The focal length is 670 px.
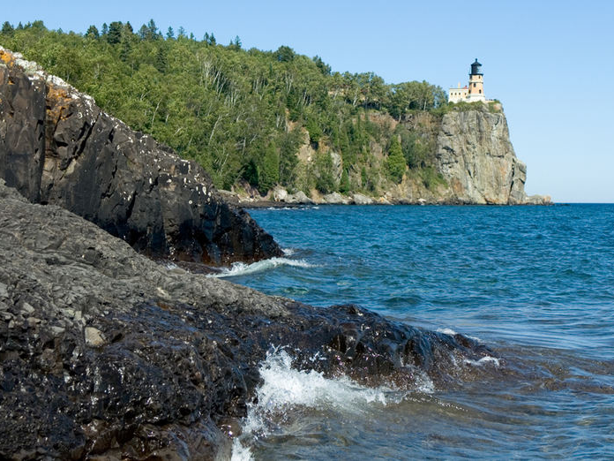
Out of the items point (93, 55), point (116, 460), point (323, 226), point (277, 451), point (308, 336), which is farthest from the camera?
point (93, 55)

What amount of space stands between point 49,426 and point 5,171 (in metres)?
12.7

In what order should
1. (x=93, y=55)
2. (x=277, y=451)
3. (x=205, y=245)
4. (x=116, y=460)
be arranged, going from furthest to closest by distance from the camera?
(x=93, y=55), (x=205, y=245), (x=277, y=451), (x=116, y=460)

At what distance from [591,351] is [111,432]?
9.36 m

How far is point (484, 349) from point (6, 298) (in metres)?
7.56

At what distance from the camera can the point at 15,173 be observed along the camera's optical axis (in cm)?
1667

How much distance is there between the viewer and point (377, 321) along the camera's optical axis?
985 centimetres

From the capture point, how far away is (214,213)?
900 inches

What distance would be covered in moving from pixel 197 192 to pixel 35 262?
15.1m

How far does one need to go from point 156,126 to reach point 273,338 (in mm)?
60855

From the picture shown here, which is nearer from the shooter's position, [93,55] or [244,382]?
[244,382]

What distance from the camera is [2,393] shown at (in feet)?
17.0

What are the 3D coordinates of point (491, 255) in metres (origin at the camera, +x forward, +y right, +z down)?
(31.40, 8.69, 1.18)

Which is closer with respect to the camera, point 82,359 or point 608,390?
point 82,359

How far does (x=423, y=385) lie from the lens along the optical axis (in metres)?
9.09

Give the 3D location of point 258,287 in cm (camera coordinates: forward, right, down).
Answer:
(1746, -125, 148)

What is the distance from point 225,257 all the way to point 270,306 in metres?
13.9

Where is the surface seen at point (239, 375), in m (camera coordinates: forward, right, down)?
(7.28, -0.73, 1.57)

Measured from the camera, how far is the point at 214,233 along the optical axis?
23.0 meters

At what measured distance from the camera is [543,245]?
38759mm

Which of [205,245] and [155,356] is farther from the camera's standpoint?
[205,245]

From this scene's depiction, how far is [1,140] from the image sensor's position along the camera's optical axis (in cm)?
1652

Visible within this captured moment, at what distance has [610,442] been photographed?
24.1 feet
